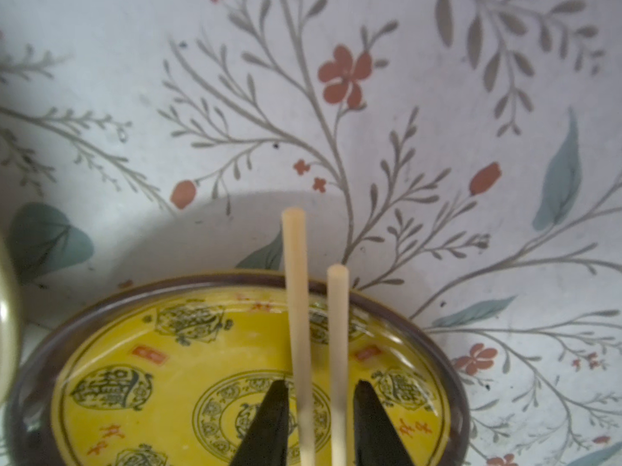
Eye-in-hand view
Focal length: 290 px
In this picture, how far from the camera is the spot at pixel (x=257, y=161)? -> 7.8 cm
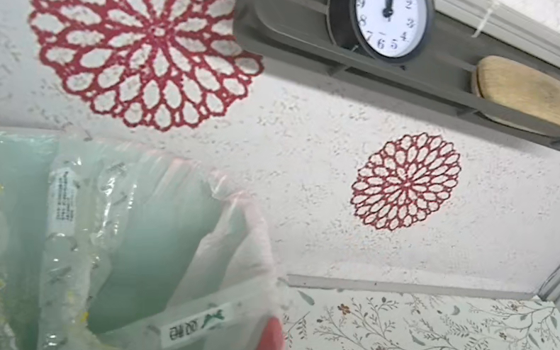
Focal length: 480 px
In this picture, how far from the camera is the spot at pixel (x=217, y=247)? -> 34.2 cm
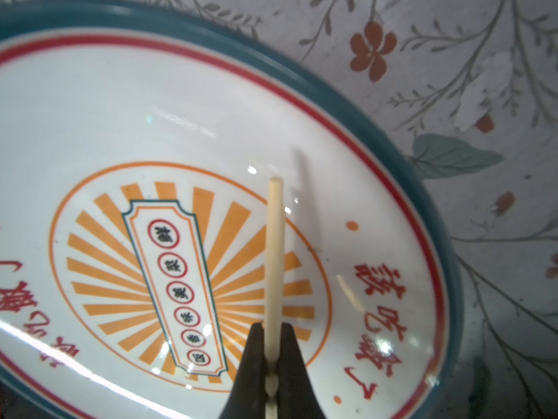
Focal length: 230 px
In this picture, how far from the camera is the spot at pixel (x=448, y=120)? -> 9.3 cm
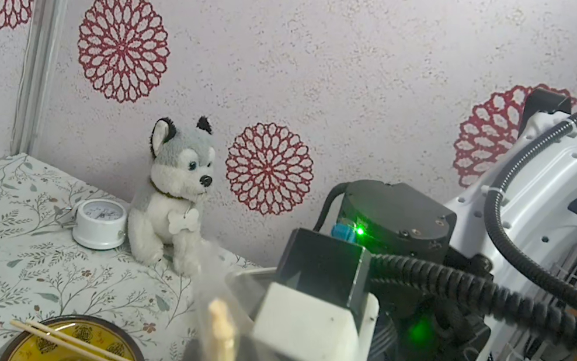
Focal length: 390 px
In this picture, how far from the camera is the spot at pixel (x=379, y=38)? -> 66.5 cm
